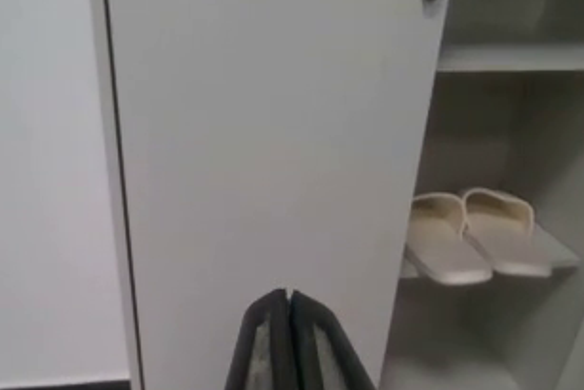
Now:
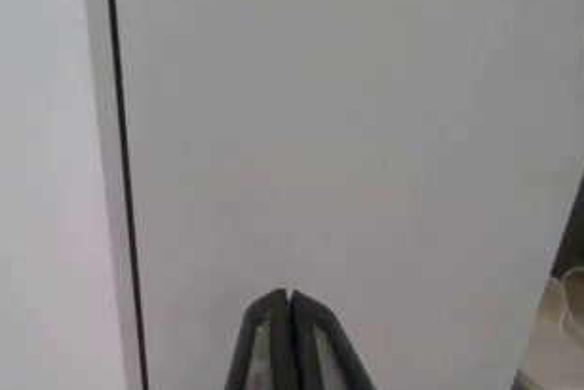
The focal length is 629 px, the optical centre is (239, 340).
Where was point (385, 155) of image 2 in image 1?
[291, 73]
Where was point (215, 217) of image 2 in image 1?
[179, 115]
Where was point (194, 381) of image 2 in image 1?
[168, 240]
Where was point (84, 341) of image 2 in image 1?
[88, 261]
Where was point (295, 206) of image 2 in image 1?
[232, 108]
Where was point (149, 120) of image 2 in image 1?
[134, 46]
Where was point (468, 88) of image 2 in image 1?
[344, 27]
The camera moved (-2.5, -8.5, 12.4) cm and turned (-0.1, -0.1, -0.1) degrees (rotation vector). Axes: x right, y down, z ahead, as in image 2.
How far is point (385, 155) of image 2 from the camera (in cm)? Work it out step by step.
Match in image 1: (291, 73)
Lens distortion: small
With the camera's turn undone = (291, 73) rotated by (0.1, 0.1, 0.1) degrees = (293, 72)
Shift in x = 293 - 385 = -92 px
Pixels from centre = 293 - 239 = 54 px
Depth = (focal length * move right - pixels from centre * move ahead) / shift = (629 * (-2.5) - 54 * 12.4) / (-92) = (-1572.5 - 669.6) / (-92) = -2242.1 / (-92) = 24.4 cm
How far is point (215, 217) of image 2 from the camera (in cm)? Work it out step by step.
Match in image 1: (179, 115)
Lens distortion: small
With the camera's turn undone = (179, 115) rotated by (0.1, 0.1, 0.1) degrees = (180, 114)
Shift in y = 114 - 217 = -103 px
Pixels from centre = 114 - 340 = -226 px
Depth = (focal length * move down - pixels from centre * move ahead) / shift = (629 * (-8.5) - (-226) * 12.4) / (-103) = (-5346.5 - (-2802.4)) / (-103) = -2544.1 / (-103) = 24.7 cm
